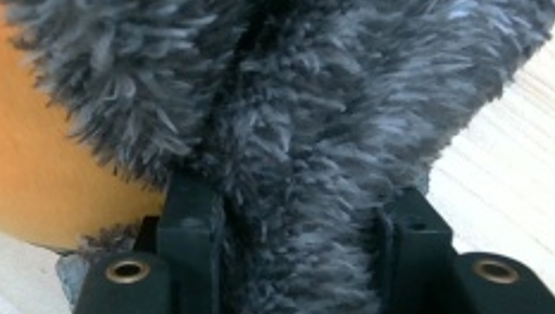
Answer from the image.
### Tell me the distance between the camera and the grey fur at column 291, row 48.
3in.

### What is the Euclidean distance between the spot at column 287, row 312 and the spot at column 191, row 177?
1in.

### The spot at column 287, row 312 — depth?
3in.

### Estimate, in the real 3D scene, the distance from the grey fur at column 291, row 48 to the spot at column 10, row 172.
2in.

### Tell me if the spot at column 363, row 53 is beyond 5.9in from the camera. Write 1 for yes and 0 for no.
0

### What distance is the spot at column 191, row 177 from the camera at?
3in.

